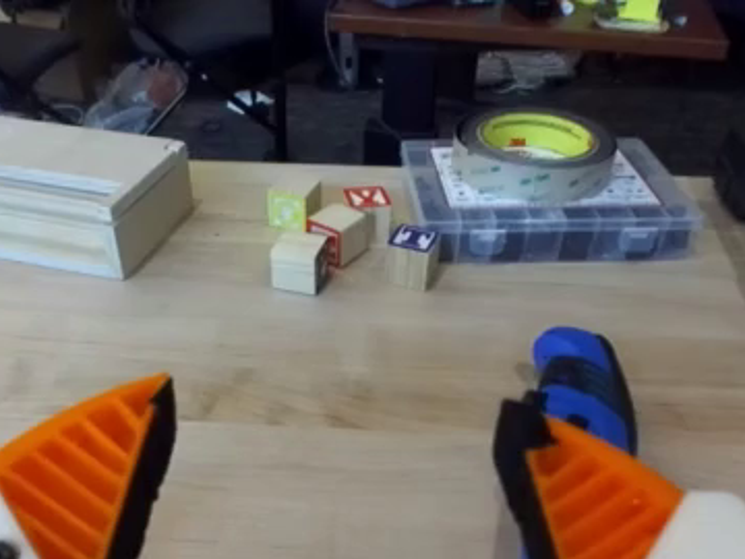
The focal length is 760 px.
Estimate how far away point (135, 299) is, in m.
0.491
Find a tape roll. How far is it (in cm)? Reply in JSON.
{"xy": [532, 154], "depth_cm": 55.2}
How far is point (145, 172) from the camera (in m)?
0.512
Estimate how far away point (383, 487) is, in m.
0.371
